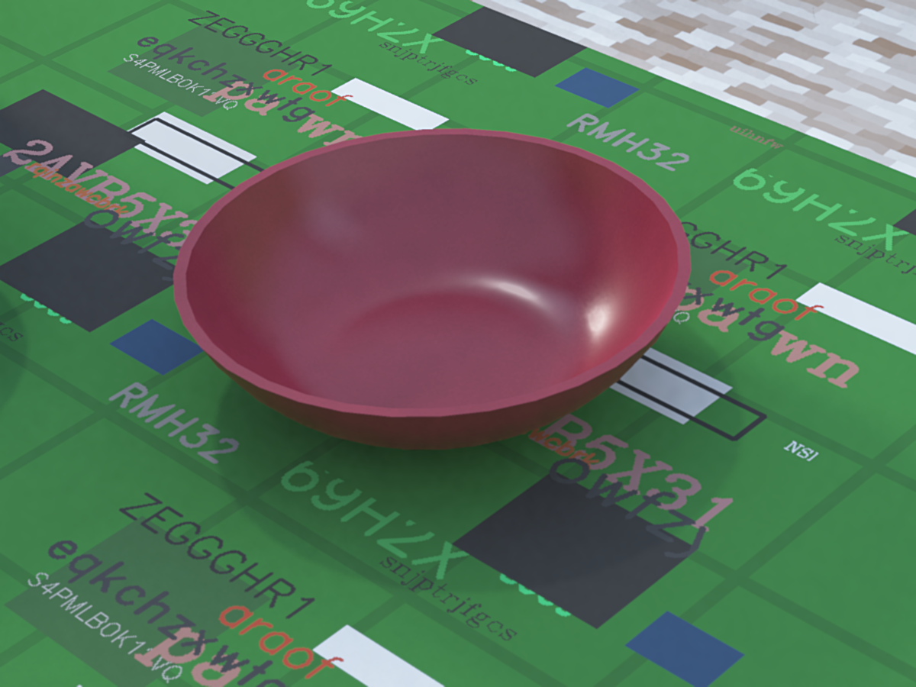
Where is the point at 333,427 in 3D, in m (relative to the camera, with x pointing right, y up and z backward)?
(-0.028, -0.019, -0.524)

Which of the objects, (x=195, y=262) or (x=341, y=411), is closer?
(x=341, y=411)

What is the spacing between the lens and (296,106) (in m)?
0.690

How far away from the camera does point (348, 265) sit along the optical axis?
1.978 ft

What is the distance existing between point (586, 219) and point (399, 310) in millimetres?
53

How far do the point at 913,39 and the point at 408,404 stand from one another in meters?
1.660

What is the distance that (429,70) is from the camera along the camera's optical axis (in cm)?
70.4

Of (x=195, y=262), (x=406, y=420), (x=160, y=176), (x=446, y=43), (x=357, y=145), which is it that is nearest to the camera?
(x=406, y=420)

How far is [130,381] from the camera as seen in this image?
581 millimetres

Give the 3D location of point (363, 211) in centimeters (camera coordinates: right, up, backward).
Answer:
(-2.5, 3.4, -60.8)

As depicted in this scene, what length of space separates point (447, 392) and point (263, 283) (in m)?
0.058

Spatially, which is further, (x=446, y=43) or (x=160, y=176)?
(x=446, y=43)

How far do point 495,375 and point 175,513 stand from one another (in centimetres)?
8.7

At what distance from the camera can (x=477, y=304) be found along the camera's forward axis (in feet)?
1.952

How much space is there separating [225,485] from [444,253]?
9.8cm

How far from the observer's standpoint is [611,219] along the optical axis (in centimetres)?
59.0

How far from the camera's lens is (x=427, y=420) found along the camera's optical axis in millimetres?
513

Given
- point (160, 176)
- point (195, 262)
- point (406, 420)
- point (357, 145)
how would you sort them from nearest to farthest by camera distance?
1. point (406, 420)
2. point (195, 262)
3. point (357, 145)
4. point (160, 176)

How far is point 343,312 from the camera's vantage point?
59.5cm

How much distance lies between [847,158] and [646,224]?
0.099 metres

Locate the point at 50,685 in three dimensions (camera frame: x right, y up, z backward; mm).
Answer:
(-86, -72, -494)

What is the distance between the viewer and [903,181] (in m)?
0.642
